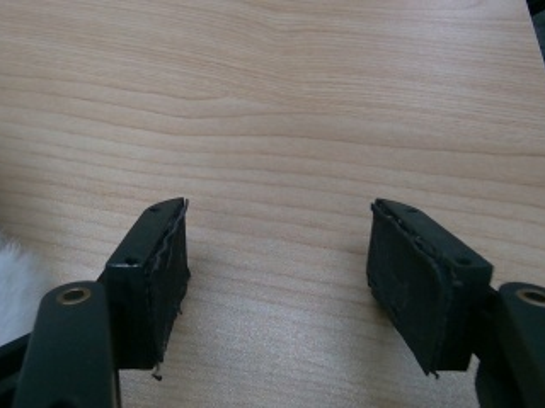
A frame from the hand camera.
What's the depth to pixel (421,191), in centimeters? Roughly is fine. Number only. 13
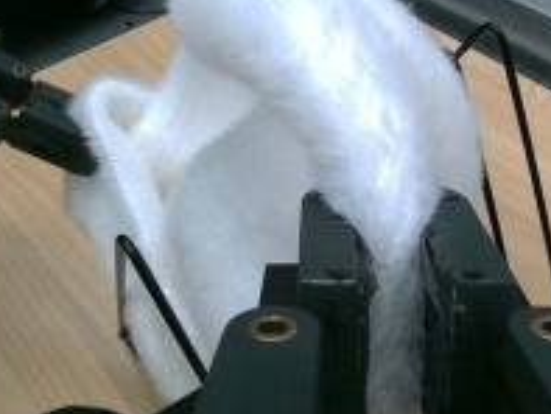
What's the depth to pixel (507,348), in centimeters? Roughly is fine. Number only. 7
